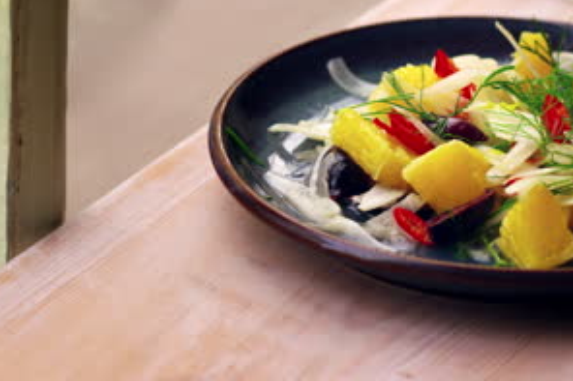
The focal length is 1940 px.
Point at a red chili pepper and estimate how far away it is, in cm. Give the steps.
Location: (405, 134)
Opposite edges: (374, 118), (430, 149)
Size in pixels = √((430 - 374)² + (149 - 118)²) = 64 px
Physical size ≈ 2.6 cm
Depth = focal length · physical size / size in pixels = 1940 · 2.6 / 64 = 78.8 cm
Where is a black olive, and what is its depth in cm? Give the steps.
Location: (461, 219)
Opposite edges: (432, 236), (496, 198)
Size in pixels = √((496 - 432)² + (236 - 198)²) = 74 px
Physical size ≈ 2.9 cm
Depth = focal length · physical size / size in pixels = 1940 · 2.9 / 74 = 76.0 cm
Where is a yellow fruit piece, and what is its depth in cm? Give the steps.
Location: (448, 175)
Opposite edges: (409, 182), (490, 165)
Size in pixels = √((490 - 409)² + (182 - 165)²) = 83 px
Physical size ≈ 3.2 cm
Depth = focal length · physical size / size in pixels = 1940 · 3.2 / 83 = 74.8 cm
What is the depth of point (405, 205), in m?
0.754
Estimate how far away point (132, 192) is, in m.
0.821
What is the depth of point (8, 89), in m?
0.771
